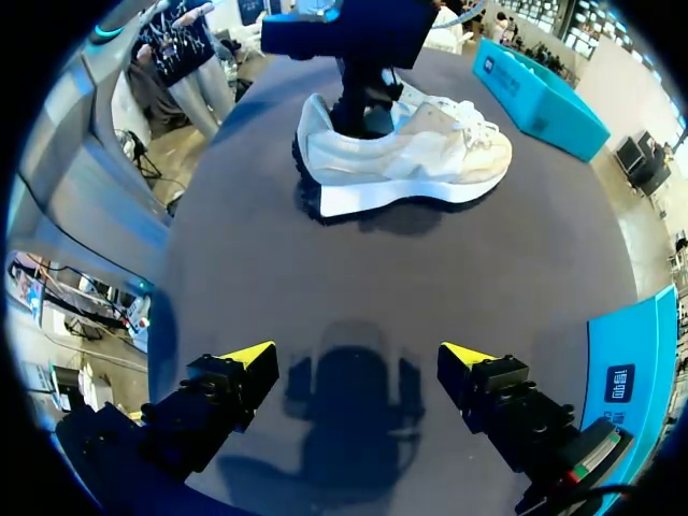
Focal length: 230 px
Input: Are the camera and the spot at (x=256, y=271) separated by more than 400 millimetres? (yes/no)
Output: no
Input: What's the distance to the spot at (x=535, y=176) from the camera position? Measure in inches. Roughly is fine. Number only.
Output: 12
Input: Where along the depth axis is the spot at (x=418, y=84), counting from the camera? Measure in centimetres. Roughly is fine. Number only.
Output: 39
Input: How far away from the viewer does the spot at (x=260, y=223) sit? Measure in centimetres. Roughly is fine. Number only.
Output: 25
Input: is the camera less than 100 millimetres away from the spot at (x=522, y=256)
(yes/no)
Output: no
